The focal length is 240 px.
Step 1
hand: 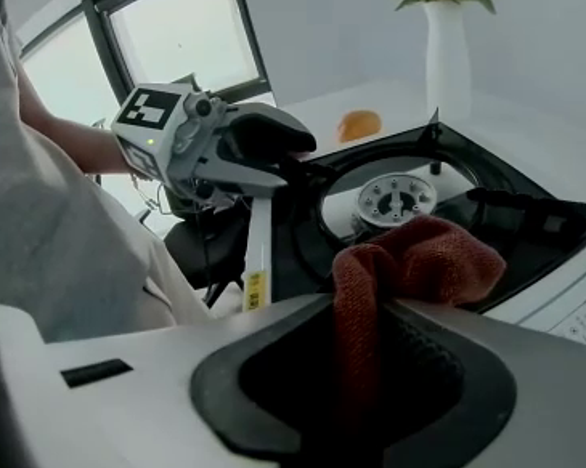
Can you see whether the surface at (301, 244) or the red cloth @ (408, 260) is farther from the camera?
the surface at (301, 244)
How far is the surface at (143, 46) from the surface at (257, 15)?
approximately 31.9 inches
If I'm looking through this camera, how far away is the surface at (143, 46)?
approximately 45.6 inches
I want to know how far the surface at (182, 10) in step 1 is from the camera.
approximately 40.5 inches
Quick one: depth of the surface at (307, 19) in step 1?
approximately 35.2 inches
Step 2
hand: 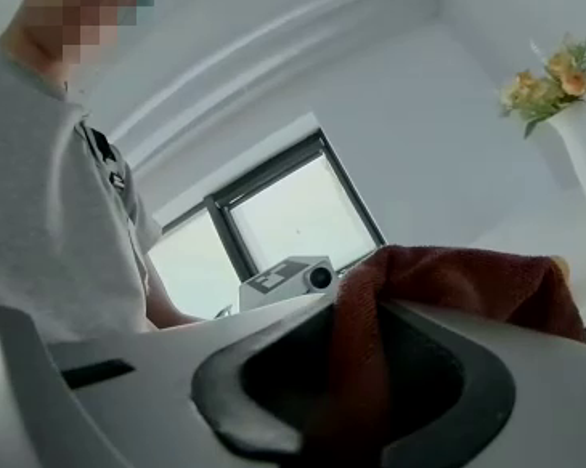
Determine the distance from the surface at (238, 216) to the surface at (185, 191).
approximately 16.7 inches
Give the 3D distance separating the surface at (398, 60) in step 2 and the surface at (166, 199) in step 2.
approximately 63.7 inches
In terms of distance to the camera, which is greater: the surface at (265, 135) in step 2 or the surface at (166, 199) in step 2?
the surface at (166, 199) in step 2
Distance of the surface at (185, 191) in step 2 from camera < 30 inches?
no
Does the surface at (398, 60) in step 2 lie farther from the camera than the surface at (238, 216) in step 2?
no
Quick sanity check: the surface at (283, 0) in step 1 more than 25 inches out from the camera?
yes
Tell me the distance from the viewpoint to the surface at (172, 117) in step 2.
approximately 42.6 inches
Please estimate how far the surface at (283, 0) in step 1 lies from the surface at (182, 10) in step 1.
approximately 26.3 inches
